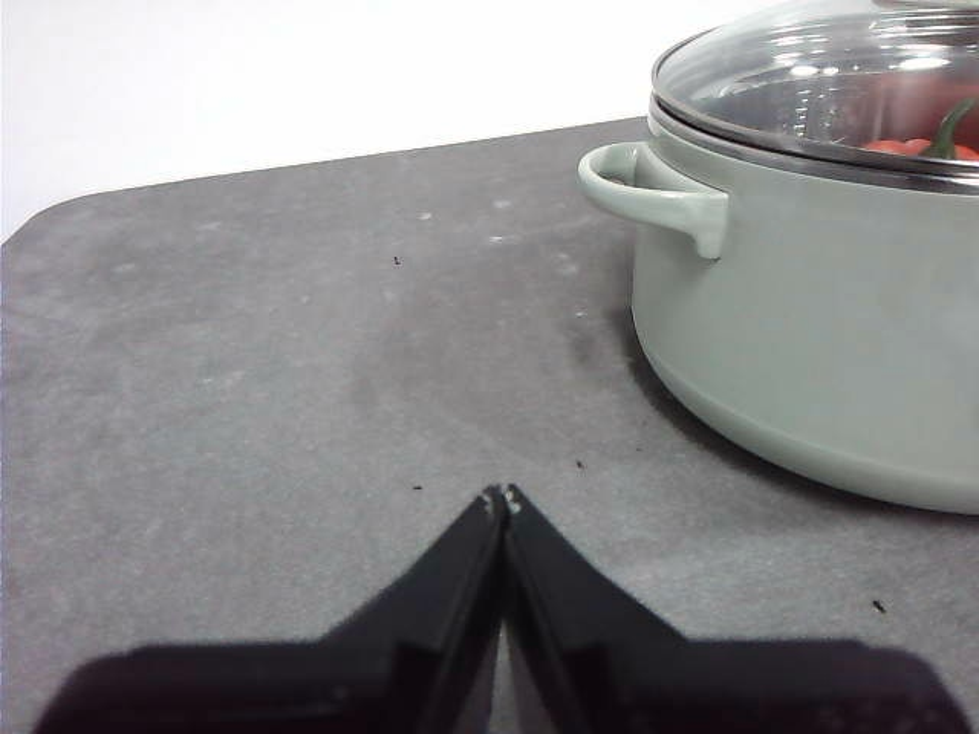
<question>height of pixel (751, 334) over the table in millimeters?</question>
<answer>72 millimeters.</answer>
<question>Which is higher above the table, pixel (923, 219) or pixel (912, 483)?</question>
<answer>Pixel (923, 219).</answer>
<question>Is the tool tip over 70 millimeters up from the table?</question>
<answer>Yes.</answer>
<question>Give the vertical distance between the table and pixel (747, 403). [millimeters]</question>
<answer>43 millimeters.</answer>
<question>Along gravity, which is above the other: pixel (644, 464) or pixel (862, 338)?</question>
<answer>Pixel (862, 338).</answer>
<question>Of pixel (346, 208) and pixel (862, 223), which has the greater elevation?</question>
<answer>Pixel (862, 223).</answer>
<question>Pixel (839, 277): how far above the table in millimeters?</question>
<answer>104 millimeters.</answer>
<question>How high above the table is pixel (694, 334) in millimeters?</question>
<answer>60 millimeters.</answer>
